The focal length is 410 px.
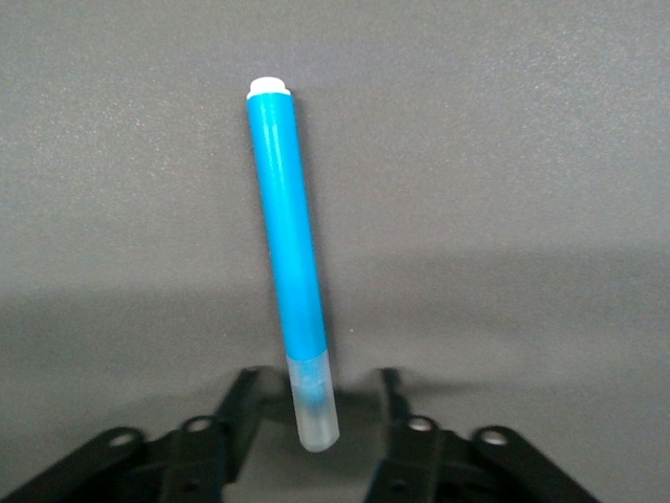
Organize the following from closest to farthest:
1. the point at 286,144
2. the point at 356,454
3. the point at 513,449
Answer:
the point at 513,449
the point at 286,144
the point at 356,454

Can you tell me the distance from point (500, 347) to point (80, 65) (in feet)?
0.610

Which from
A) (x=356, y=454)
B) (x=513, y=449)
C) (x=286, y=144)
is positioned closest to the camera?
(x=513, y=449)

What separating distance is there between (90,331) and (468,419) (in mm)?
151

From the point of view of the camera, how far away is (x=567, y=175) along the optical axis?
0.479 feet

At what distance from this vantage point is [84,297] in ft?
0.503

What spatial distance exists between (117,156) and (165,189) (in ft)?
0.069

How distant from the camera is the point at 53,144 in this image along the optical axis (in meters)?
0.147

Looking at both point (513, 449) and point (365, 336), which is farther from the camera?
point (365, 336)

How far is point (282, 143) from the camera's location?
13.5 cm

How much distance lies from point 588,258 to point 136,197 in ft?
0.555

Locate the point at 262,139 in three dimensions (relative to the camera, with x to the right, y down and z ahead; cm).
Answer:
(-2.5, -3.8, 13.4)

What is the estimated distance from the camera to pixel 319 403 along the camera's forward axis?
0.481 feet

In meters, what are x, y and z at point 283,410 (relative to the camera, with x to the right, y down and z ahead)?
(-0.021, 0.061, 0.158)

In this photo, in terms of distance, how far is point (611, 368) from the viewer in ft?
0.506

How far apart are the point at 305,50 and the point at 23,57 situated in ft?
0.330

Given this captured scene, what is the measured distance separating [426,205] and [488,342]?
5.7 centimetres

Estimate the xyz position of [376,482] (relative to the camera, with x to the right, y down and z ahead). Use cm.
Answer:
(0.8, 4.9, 8.6)

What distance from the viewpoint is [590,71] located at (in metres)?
0.142

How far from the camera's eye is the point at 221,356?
0.510 ft

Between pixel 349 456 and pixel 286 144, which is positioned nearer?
pixel 286 144

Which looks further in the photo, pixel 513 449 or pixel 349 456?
pixel 349 456

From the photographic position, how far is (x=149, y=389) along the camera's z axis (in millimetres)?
157
